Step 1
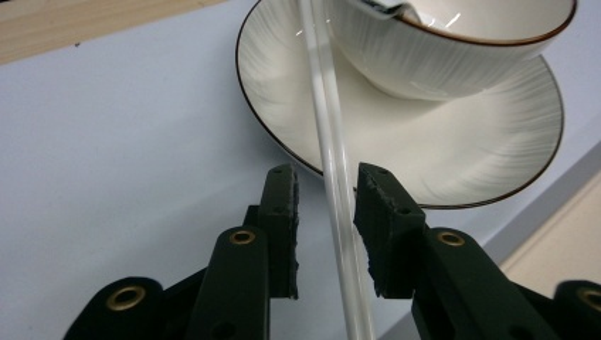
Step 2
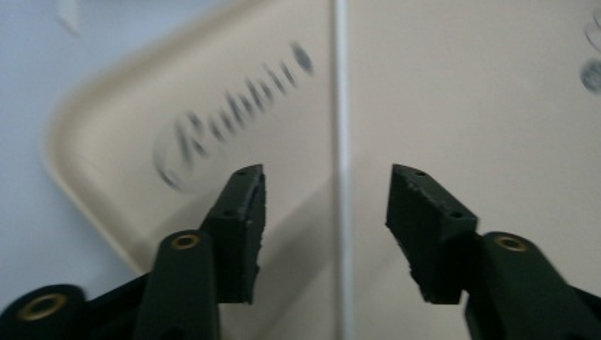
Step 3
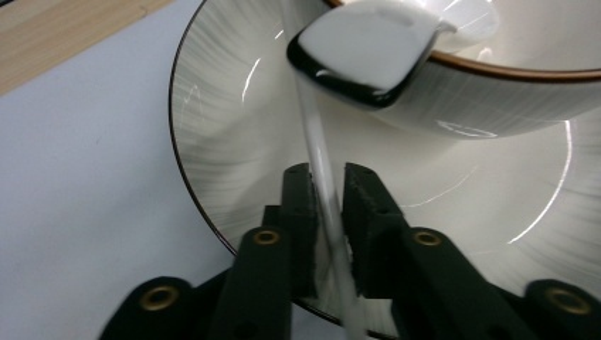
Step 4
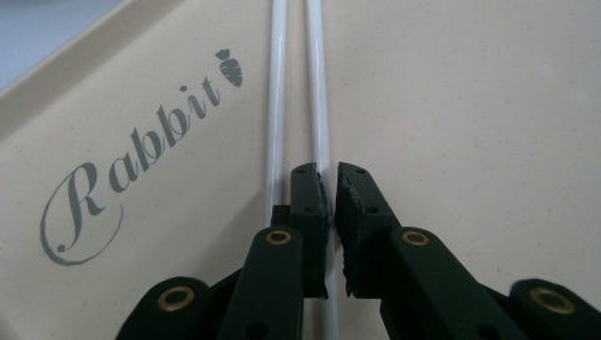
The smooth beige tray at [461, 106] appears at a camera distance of 131 millimeters.
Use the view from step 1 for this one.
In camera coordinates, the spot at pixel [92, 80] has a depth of 184 millimeters.
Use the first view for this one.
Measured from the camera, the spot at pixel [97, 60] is 191 millimeters away.
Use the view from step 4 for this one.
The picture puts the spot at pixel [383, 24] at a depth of 144 millimeters.
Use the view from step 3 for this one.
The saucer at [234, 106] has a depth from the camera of 131 millimeters.
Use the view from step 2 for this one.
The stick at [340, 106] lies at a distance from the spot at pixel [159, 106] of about 93 millimeters.
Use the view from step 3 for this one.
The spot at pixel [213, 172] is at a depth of 111 millimeters.
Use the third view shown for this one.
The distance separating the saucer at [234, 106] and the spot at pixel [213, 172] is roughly 34 millimeters.
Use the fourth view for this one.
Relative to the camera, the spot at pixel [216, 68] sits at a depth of 136 millimeters.
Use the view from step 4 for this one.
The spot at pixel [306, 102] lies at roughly 131 millimeters from the camera.
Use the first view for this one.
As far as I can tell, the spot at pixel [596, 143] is 199 millimeters from the camera.
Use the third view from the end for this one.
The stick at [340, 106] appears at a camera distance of 166 millimeters.
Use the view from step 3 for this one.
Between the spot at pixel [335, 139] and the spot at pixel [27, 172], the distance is 138 millimeters.
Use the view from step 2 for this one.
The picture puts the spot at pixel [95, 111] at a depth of 144 millimeters.
